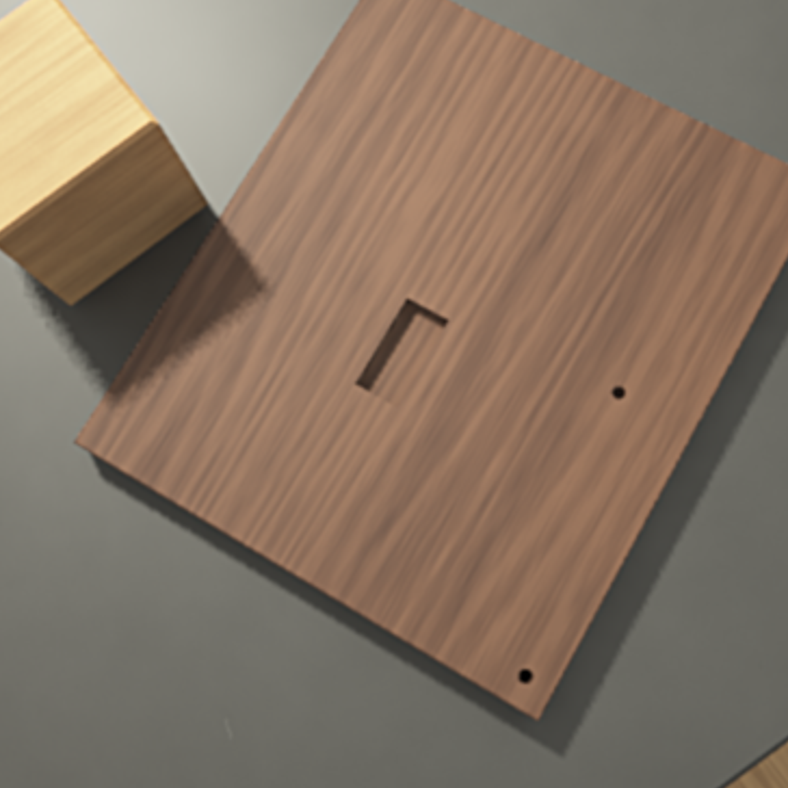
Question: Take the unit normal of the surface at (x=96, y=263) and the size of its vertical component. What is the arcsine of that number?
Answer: 0 degrees

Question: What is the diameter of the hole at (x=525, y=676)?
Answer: 4 millimeters

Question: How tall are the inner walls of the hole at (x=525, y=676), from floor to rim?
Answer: 9 millimeters

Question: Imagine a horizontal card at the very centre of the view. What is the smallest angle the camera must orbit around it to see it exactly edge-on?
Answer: 76 degrees

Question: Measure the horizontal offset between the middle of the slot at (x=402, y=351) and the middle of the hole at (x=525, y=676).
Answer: 105 millimeters

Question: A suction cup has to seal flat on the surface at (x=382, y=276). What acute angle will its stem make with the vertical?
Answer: 0 degrees

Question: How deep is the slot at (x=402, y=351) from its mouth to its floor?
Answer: 5 millimeters

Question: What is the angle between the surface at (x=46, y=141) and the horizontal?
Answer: 0 degrees

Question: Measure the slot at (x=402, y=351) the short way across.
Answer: 15 millimeters

